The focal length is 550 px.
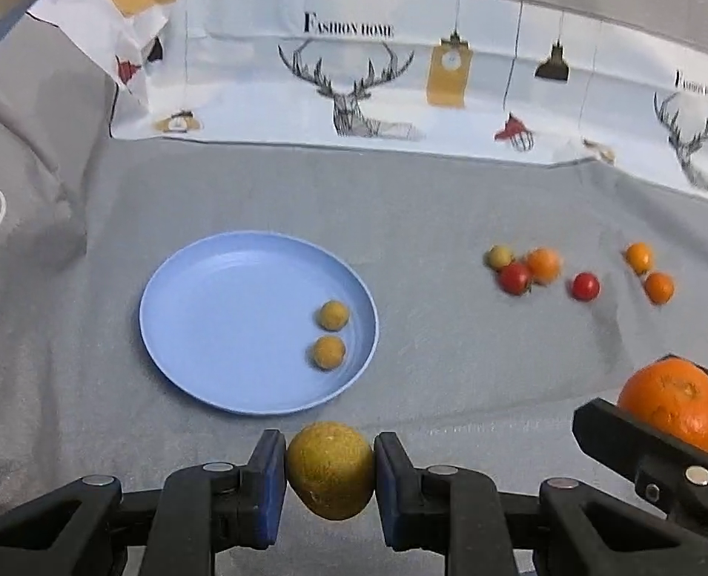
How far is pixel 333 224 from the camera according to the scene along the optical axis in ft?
1.870

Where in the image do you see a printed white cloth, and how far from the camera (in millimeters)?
(423, 75), 752 millimeters

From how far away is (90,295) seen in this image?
17.59 inches

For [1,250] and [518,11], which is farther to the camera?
[518,11]

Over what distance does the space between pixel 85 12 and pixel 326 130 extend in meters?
0.340

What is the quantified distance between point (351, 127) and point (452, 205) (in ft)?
0.609

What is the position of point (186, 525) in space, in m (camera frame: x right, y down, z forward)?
(-0.026, 0.037, 0.077)

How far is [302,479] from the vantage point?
0.127 m

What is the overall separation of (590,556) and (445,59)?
0.772 metres

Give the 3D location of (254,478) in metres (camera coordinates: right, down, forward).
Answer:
(-0.019, 0.037, 0.103)

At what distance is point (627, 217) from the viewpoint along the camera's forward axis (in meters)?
0.667

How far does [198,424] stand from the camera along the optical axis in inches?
14.94

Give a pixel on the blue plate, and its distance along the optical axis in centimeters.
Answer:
(230, 327), 44.4 centimeters

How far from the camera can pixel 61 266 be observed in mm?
425

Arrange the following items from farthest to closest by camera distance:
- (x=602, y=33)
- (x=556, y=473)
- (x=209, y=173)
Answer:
(x=602, y=33) > (x=209, y=173) > (x=556, y=473)

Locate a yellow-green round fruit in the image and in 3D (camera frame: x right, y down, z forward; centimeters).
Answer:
[331,479], at (-0.5, 4.5, 12.5)

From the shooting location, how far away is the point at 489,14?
2.300 feet

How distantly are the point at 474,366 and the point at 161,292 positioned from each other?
0.898ft

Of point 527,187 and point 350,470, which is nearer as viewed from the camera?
point 350,470

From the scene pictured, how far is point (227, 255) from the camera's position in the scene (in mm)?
491
